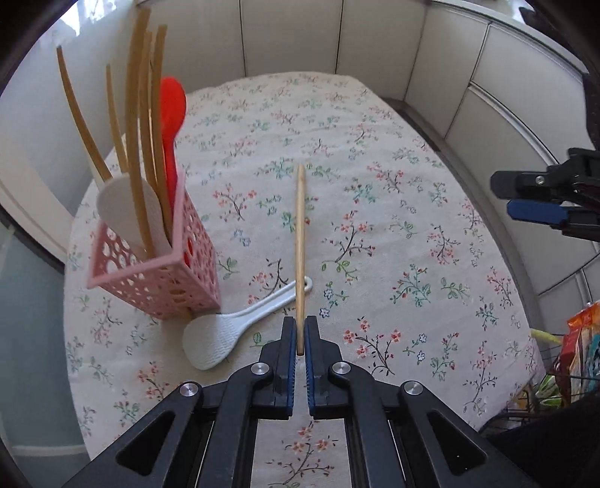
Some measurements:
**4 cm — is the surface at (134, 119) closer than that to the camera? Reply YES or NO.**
NO

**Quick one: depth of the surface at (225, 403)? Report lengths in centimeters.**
Around 5.6 cm

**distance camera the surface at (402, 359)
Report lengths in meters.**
Around 0.188 m

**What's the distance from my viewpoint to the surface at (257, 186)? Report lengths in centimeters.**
Around 26.8 cm

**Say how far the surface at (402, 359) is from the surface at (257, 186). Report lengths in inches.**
Around 9.8 in

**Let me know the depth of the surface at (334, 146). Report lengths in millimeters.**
Around 313 mm

